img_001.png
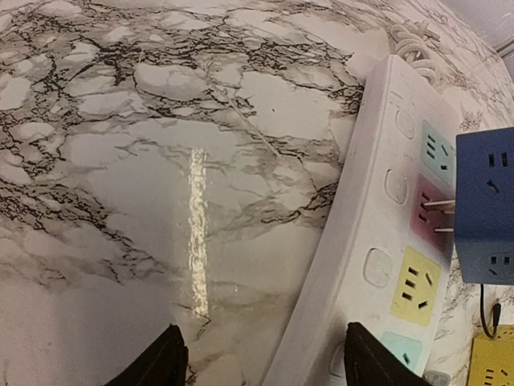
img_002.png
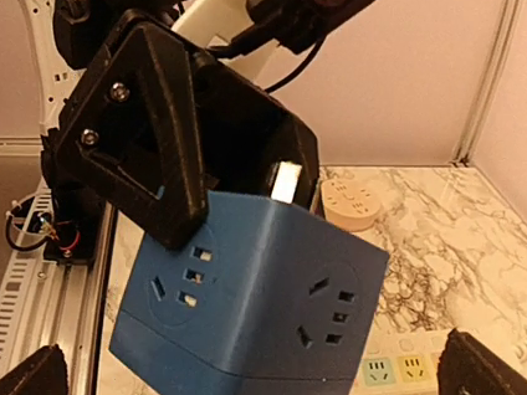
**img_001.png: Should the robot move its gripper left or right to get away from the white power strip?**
left

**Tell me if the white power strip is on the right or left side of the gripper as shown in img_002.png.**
right

